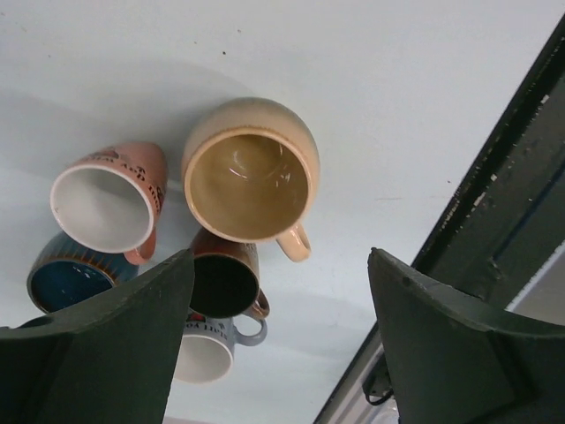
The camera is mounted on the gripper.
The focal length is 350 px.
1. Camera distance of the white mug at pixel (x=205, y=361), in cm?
~32.8 cm
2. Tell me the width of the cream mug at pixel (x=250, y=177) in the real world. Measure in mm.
~90 mm
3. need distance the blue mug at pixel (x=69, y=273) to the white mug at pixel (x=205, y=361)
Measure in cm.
~15.9 cm
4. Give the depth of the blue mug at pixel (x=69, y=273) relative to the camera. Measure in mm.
~336 mm
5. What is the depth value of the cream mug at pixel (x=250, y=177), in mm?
~311 mm
